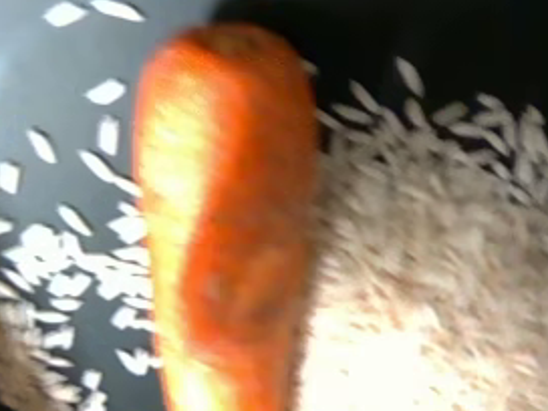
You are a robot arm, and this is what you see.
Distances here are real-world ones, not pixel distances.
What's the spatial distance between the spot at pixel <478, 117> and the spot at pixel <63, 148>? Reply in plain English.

Straight-line distance, the spot at pixel <478, 117> to the spot at pixel <63, 148>: 7.8 centimetres.

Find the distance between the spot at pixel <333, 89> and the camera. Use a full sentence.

Relative to the camera, the spot at pixel <333, 89> sits at a depth of 11.9 centimetres.

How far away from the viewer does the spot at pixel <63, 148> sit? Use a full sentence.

From where the picture was taken, the spot at pixel <63, 148> is about 12.5 centimetres away.

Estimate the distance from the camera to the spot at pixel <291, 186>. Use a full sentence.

The distance from the camera to the spot at pixel <291, 186> comes out to 10.1 centimetres.

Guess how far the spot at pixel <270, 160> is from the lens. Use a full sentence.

The range from the camera to the spot at pixel <270, 160> is 9.6 centimetres.

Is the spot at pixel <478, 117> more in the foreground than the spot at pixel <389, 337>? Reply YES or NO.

YES

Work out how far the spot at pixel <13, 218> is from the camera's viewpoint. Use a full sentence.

The spot at pixel <13, 218> is at a depth of 13.2 centimetres.

